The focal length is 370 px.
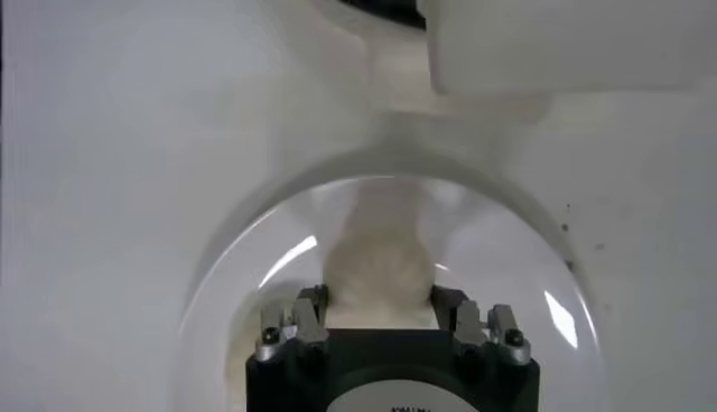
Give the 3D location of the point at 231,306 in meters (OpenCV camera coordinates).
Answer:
(-0.097, 0.073, 0.271)

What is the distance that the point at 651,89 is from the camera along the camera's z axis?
0.958 feet

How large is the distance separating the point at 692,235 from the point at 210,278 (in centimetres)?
37.7

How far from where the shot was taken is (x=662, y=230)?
0.29 metres

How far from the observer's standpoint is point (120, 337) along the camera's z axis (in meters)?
0.29

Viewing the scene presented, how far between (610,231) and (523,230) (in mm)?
81

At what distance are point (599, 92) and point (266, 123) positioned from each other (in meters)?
0.27

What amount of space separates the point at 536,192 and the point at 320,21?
8.59 inches

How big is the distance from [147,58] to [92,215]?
5.20 inches

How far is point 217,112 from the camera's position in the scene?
0.951 feet

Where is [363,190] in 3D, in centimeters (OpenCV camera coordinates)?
(0.1, -1.2, 26.8)

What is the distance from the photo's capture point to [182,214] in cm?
28.9

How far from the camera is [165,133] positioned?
28.9 centimetres

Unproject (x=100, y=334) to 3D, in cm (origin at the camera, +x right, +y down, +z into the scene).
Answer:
(-20.8, 10.0, 28.7)

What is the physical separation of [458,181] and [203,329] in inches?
8.78

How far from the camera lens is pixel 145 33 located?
0.953 ft

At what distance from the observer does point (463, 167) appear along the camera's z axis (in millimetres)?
290

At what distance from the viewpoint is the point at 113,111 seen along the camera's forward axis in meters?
0.29
